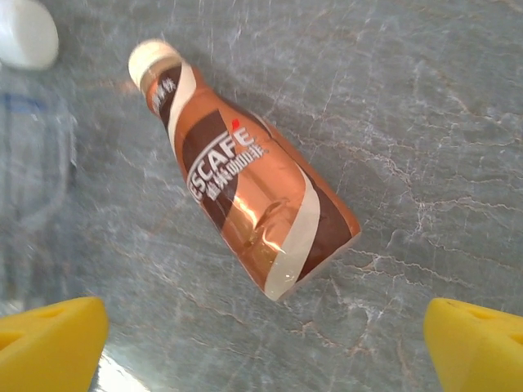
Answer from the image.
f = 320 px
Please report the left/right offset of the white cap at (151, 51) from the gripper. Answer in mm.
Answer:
left: 66
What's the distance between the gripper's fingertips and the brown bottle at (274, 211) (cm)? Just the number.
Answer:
5.1
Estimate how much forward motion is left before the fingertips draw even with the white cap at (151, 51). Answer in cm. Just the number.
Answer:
13.4
